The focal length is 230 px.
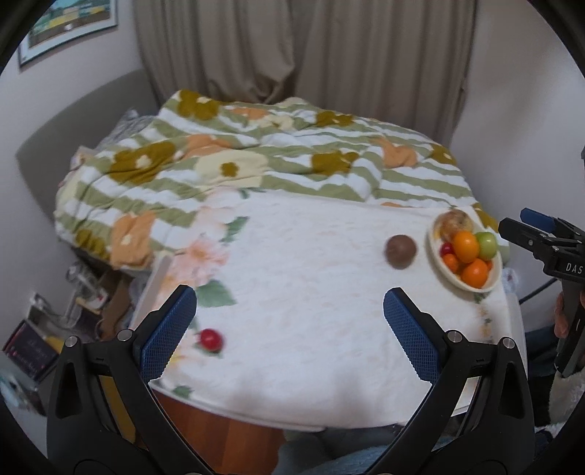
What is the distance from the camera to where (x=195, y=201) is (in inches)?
28.72

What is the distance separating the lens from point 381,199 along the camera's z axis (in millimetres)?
741

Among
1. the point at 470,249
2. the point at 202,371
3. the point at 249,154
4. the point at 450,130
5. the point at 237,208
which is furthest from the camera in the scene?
the point at 450,130

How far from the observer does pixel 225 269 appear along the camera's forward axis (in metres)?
0.35

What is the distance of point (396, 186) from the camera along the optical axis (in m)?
0.81

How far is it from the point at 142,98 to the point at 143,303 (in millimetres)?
1529

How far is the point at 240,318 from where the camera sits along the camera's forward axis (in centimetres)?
29.3

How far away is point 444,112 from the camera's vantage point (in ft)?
3.70

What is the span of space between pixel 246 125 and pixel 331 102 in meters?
0.68

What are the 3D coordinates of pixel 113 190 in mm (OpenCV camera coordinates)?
(-708, -131, 687)

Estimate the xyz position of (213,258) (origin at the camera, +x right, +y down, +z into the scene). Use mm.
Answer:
(-130, 58, 358)

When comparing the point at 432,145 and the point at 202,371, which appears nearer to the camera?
the point at 202,371

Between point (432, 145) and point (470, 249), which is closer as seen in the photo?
point (470, 249)

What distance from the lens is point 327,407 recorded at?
0.21 metres

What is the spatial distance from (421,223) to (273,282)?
33.2 cm

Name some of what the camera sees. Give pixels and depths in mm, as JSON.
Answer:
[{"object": "brown kiwi", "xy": [400, 251], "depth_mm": 336}, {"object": "small red fruit", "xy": [211, 339], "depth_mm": 249}, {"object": "green striped quilt", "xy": [256, 164], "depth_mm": 810}, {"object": "cream bowl", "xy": [444, 272], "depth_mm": 319}, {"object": "table", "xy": [311, 278], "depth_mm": 341}]

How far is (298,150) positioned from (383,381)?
0.83 m

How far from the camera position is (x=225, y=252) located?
1.202ft
